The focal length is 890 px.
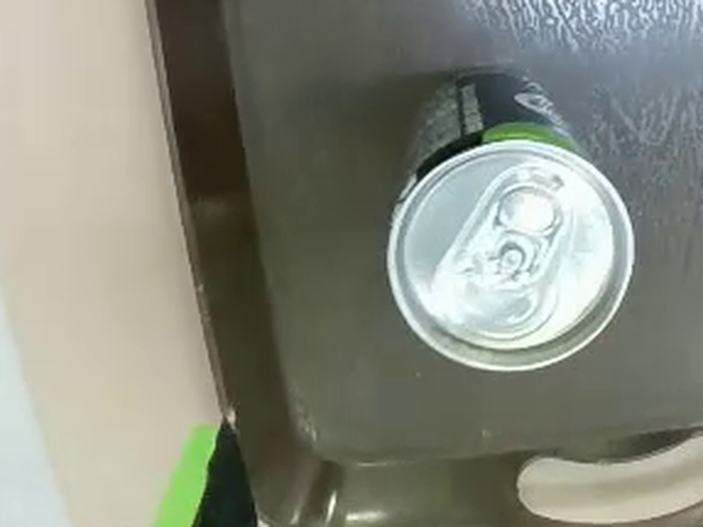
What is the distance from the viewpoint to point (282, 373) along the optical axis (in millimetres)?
332

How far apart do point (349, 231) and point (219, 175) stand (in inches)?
1.95

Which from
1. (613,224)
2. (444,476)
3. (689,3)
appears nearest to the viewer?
(613,224)

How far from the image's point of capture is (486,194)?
0.589ft

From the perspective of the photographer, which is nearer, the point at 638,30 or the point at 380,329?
the point at 638,30

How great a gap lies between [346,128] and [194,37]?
0.06m

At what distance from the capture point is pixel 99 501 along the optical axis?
0.36 metres

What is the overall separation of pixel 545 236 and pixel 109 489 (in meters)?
0.25

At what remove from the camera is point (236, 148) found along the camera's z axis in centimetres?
30.2

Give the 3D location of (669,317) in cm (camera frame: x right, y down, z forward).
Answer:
(11.6, 2.2, 31.2)

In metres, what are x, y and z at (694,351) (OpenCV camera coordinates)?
(0.128, 0.035, 0.316)

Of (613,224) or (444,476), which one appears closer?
(613,224)

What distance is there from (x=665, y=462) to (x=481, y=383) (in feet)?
0.27

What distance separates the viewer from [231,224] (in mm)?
305

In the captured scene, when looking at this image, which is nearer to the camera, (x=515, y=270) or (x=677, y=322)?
(x=515, y=270)

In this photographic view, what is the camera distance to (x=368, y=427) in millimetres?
338

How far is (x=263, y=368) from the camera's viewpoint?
0.33 m

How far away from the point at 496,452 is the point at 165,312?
0.14 m

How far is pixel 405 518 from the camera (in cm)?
32.9

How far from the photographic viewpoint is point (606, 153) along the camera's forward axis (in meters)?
0.29

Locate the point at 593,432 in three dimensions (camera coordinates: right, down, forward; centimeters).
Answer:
(9.2, 6.7, 33.0)

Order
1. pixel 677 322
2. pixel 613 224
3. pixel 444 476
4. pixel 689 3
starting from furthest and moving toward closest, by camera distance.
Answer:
pixel 444 476 > pixel 677 322 > pixel 689 3 > pixel 613 224

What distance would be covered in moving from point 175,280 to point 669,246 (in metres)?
0.18
